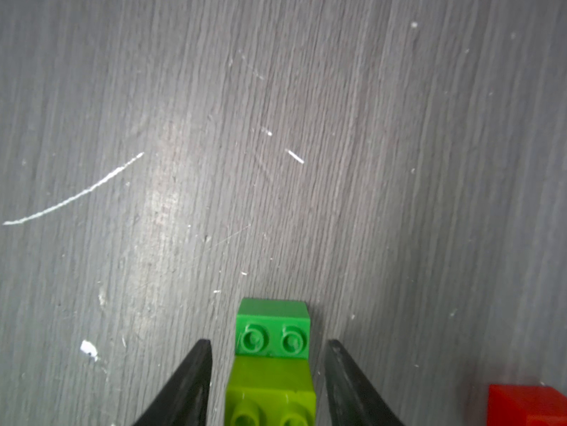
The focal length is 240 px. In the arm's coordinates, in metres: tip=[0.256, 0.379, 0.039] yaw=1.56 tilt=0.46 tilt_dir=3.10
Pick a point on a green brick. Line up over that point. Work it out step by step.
Green brick: at (272, 328)
Going straight down, the gripper lands at: (276, 347)
Gap right in the picture ≈ -0.002 m
Gap up in the picture ≈ 0.006 m
Picture right, in the arm's axes = (cos(yaw), sin(yaw)) = (cos(1.56), sin(1.56)) = (0.011, 1.000)
Picture up, in the arm's axes = (-sin(yaw), cos(yaw)) = (-1.000, 0.011)
Move = gap right × picture right + gap up × picture up = -0.002 × (0.011, 1.000) + 0.006 × (-1.000, 0.011) = (-0.006, -0.002) m
Goal = tip + move = (0.256, 0.379) + (-0.006, -0.002) = (0.250, 0.377) m
Length of the move = √((-0.006)² + (-0.002)²) = 0.006 m
Lined up before moving (within 0.02 m)? 0.006 < 0.02, so yes
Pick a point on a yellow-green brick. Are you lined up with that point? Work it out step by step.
Yellow-green brick: at (270, 391)
Going straight down, the gripper lands at: (276, 347)
Gap right in the picture ≈ -0.002 m
Gap up in the picture ≈ -0.007 m
Picture right, in the arm's axes = (cos(yaw), sin(yaw)) = (cos(1.56), sin(1.56)) = (0.011, 1.000)
Picture up, in the arm's axes = (-sin(yaw), cos(yaw)) = (-1.000, 0.011)
Move = gap right × picture right + gap up × picture up = -0.002 × (0.011, 1.000) + (-0.007) × (-1.000, 0.011) = (0.007, -0.002) m
Goal = tip + move = (0.256, 0.379) + (0.007, -0.002) = (0.263, 0.377) m
Length of the move = √(0.007² + (-0.002)²) = 0.007 m
Lined up (within 0.02 m)? 0.007 < 0.02, so yes
